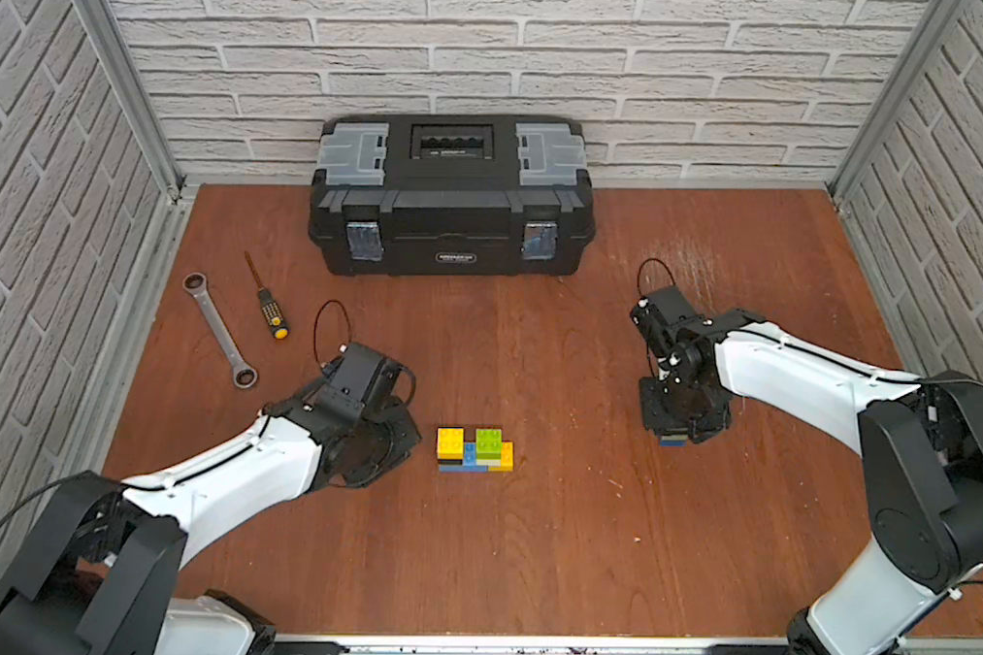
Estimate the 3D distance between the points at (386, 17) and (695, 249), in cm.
60.5
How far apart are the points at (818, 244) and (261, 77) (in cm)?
94.4
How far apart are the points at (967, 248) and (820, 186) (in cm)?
33.3
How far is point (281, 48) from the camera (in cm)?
107.0
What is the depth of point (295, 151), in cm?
121.7
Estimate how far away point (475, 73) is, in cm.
110.7
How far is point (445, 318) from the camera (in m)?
1.056
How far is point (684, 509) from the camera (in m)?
0.880
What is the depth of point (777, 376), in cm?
60.8
